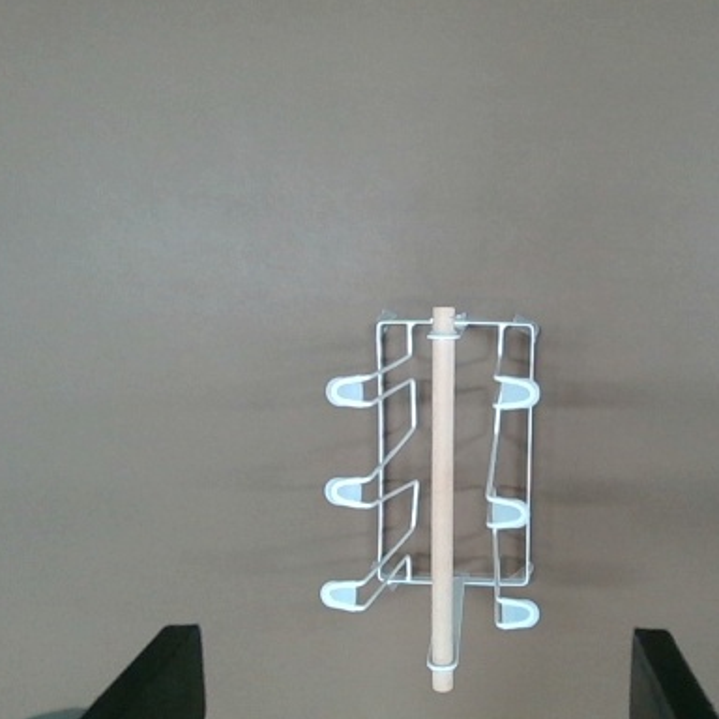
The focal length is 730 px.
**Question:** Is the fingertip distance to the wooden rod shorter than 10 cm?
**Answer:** No

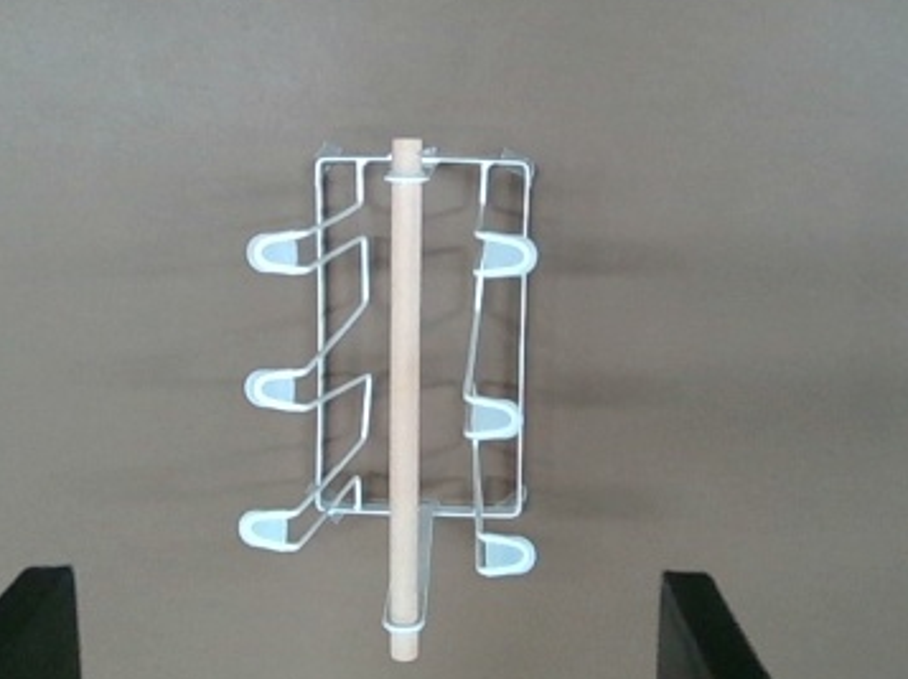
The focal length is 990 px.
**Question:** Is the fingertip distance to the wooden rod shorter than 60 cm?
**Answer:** Yes

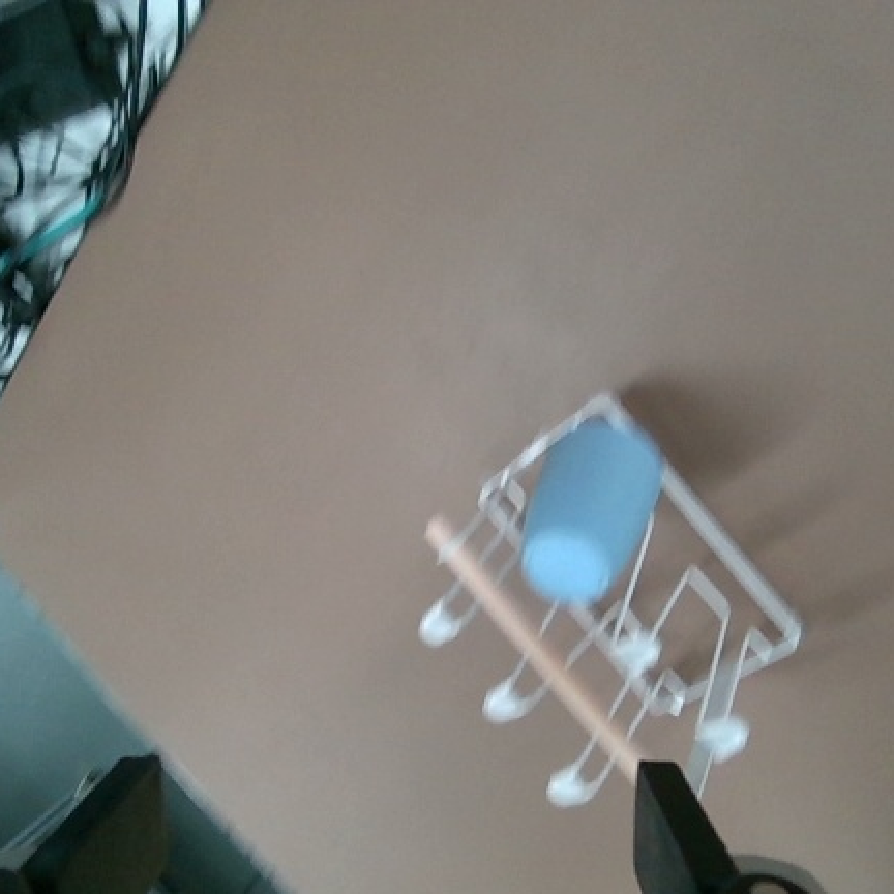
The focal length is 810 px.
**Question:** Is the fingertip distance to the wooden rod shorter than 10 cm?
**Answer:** No

